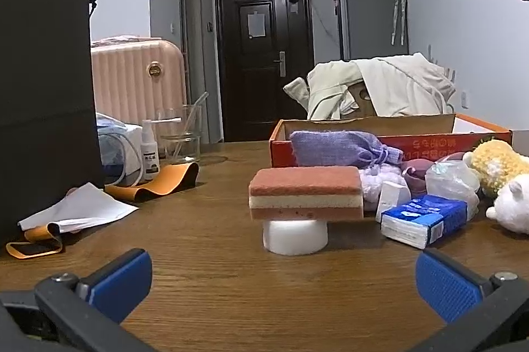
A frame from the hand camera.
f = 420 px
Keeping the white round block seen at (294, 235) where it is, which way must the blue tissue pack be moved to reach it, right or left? left
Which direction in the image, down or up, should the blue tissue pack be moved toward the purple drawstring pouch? up
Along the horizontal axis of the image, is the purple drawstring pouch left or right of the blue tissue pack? left
